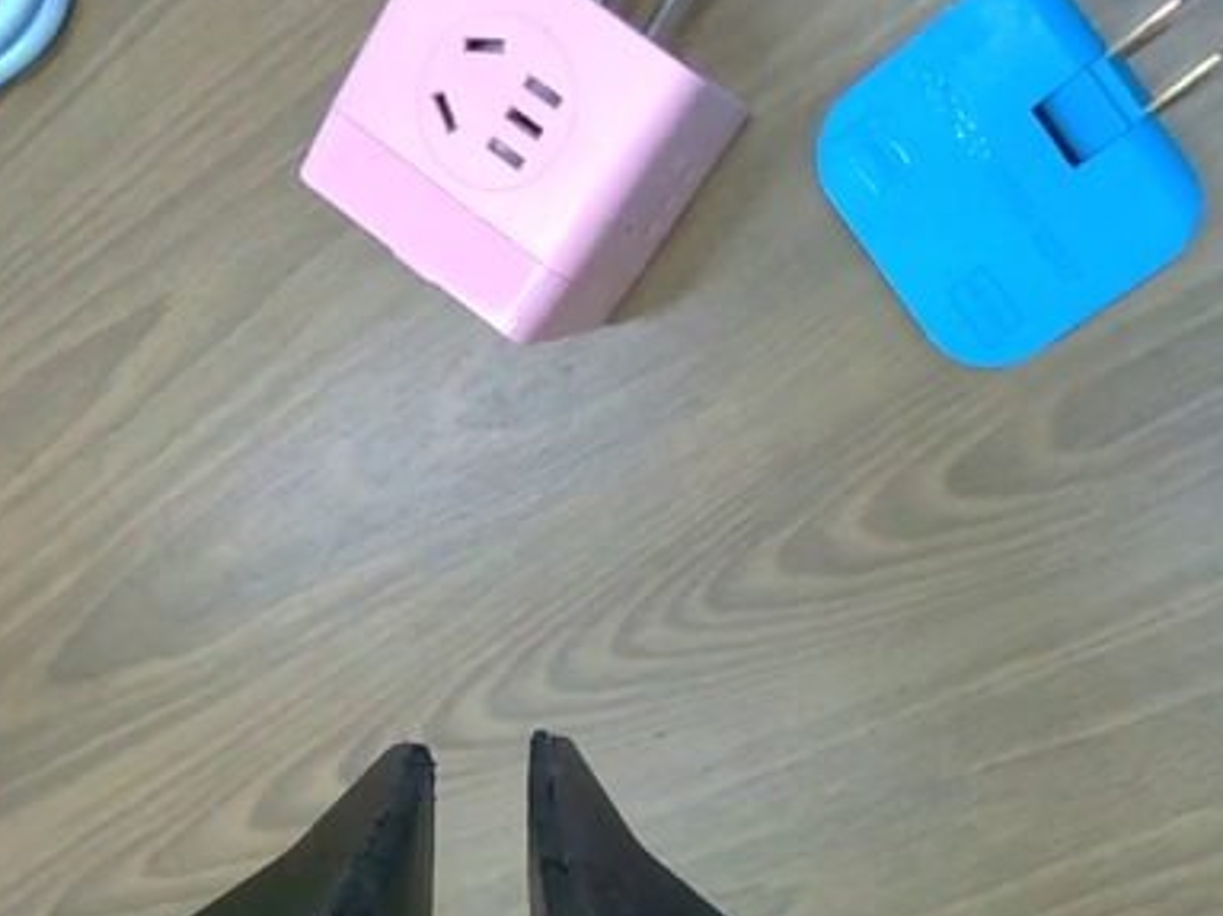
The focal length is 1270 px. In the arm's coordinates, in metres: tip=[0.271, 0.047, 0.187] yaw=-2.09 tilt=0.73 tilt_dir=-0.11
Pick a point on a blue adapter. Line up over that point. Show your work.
Blue adapter: at (1017, 199)
Spot straight below the gripper: (738, 547)
Gap right in the picture ≈ 0.058 m
Gap up in the picture ≈ 0.074 m
Picture right, in the arm's axes = (cos(yaw), sin(yaw)) = (cos(-2.09), sin(-2.09)) = (-0.496, -0.868)
Picture up, in the arm's axes = (-sin(yaw), cos(yaw)) = (0.868, -0.496)
Move = gap right · picture right + gap up · picture up = 0.058 · (-0.496, -0.868) + 0.074 · (0.868, -0.496) = (0.035, -0.087) m
Goal = tip + move = (0.271, 0.047) + (0.035, -0.087) = (0.306, -0.040) m
Length of the move = √(0.035² + (-0.087)²) = 0.094 m
Lined up before the move (within 0.02 m)? 0.094 ≥ 0.02, so no
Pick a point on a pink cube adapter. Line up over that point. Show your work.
Pink cube adapter: at (518, 154)
Spot straight below the gripper: (738, 547)
Gap right in the picture ≈ -0.030 m
Gap up in the picture ≈ 0.082 m
Picture right, in the arm's axes = (cos(yaw), sin(yaw)) = (cos(-2.09), sin(-2.09)) = (-0.496, -0.868)
Picture up, in the arm's axes = (-sin(yaw), cos(yaw)) = (0.868, -0.496)
Move = gap right · picture right + gap up · picture up = -0.030 · (-0.496, -0.868) + 0.082 · (0.868, -0.496) = (0.086, -0.015) m
Goal = tip + move = (0.271, 0.047) + (0.086, -0.015) = (0.357, 0.032) m
Length of the move = √(0.086² + (-0.015)²) = 0.087 m
Lined up before the move (within 0.02 m)? 0.087 ≥ 0.02, so no
